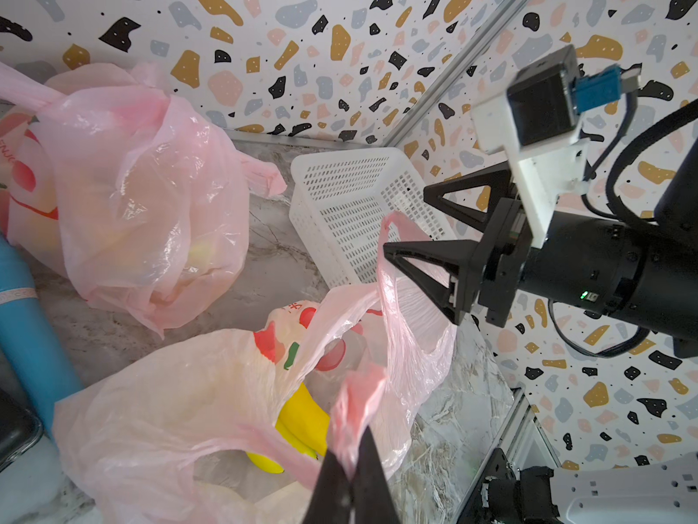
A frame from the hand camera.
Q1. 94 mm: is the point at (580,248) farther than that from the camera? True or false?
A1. true

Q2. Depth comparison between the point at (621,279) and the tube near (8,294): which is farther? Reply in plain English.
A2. It's the tube near (8,294).

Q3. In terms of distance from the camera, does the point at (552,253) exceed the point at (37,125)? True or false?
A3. false

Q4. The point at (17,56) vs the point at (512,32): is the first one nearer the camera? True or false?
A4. true

